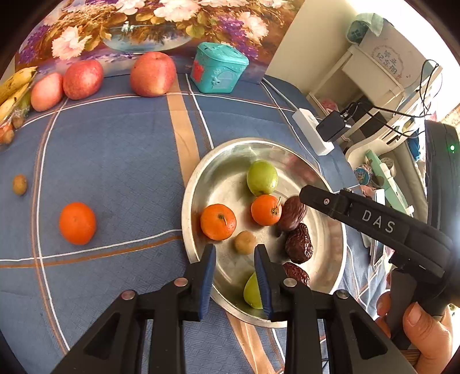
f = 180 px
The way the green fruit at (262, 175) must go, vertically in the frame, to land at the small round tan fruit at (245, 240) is down.
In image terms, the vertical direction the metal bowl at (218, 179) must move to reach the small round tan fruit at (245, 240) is down.
